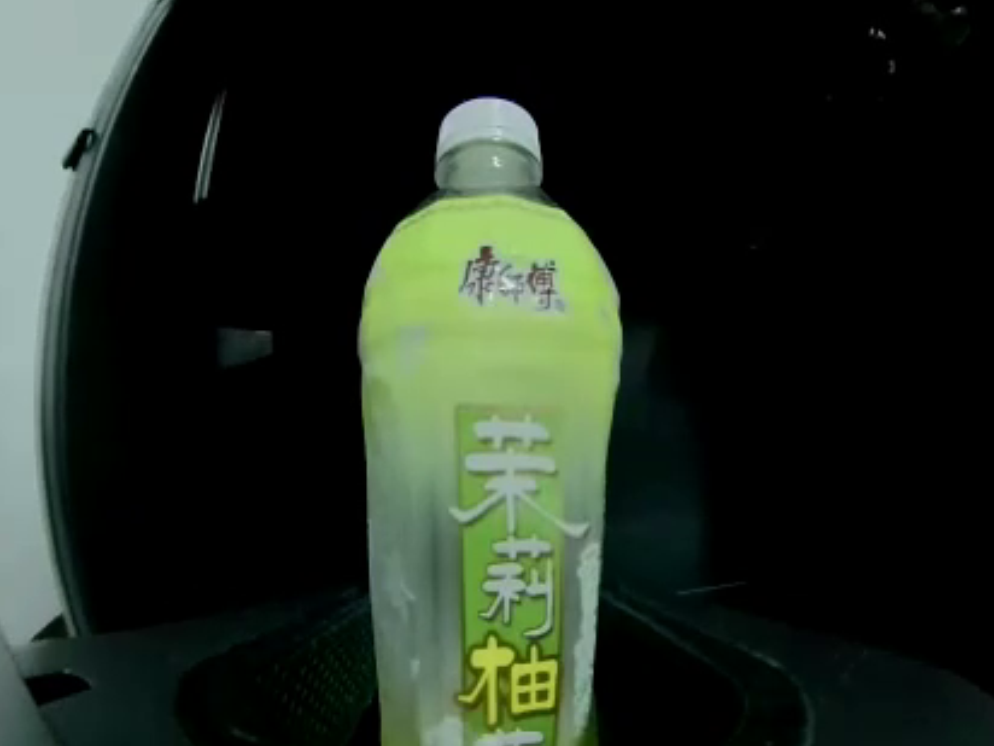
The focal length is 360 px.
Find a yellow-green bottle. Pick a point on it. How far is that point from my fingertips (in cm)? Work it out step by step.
Where the fingertips would meet: at (460, 575), depth ~ 10.7 cm
Yellow-green bottle: at (490, 336), depth ~ 6.4 cm
Forward = object depth - fingertip depth = 6.4 - 10.7 = -4.3 cm
Right of the fingertips ~ 0.8 cm
Down from the fingertips ~ -6.5 cm
Distance = sqrt(forward**2 + right**2 + down**2) = sqrt((-4.3)**2 + 0.8**2 + (-6.5)**2) = 7.8 cm
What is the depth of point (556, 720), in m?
0.060
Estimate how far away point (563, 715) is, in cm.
6.0
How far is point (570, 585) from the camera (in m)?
0.063
